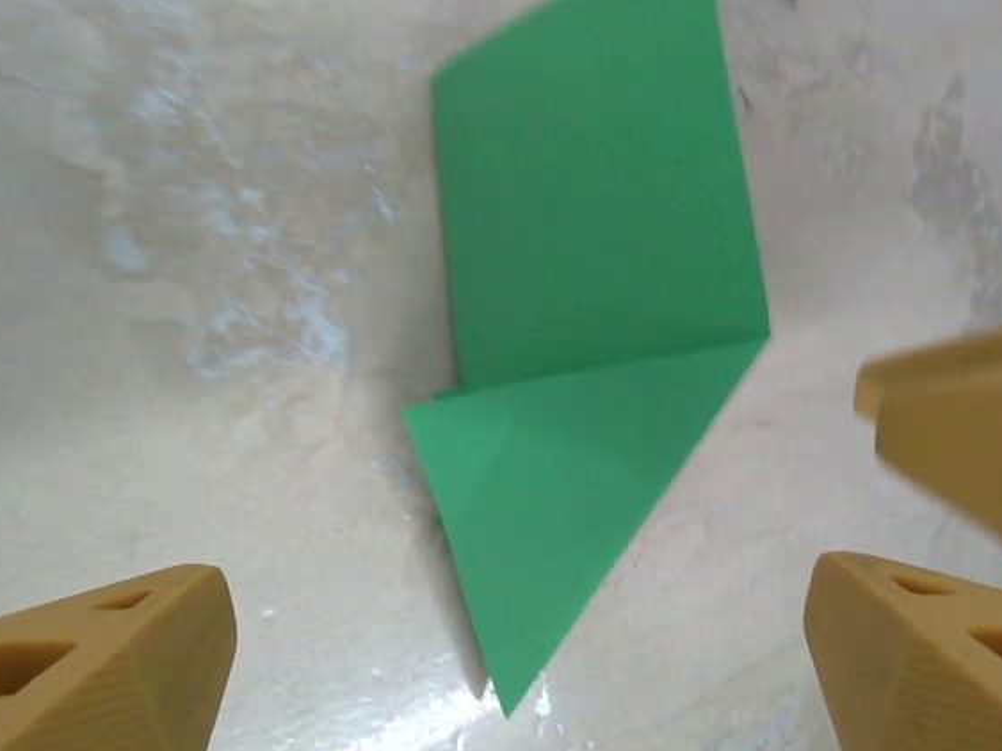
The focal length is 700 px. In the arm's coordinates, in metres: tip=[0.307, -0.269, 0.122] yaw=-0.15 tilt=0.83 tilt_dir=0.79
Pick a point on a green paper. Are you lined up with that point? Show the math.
Green paper: pixel (611, 303)
Going straight down, the gripper lands at: (290, 525)
Offset right in the image ~ 0.053 m
Offset up in the image ~ 0.053 m
Image right, in the arm's axes = (cos(yaw), sin(yaw)) = (cos(-0.15), sin(-0.15)) = (0.989, -0.149)
Image up, in the arm's axes = (-sin(yaw), cos(yaw)) = (0.149, 0.989)
Move = offset right * image right + offset up * image up = 0.053 * (0.989, -0.149) + 0.053 * (0.149, 0.989) = (0.060, 0.045) m
Goal = tip + move = (0.307, -0.269) + (0.060, 0.045) = (0.367, -0.224) m
Distance to move = sqrt(0.060**2 + 0.045**2) = 0.075 m
Lined up (within 0.02 m)? 0.075 >= 0.02, so no
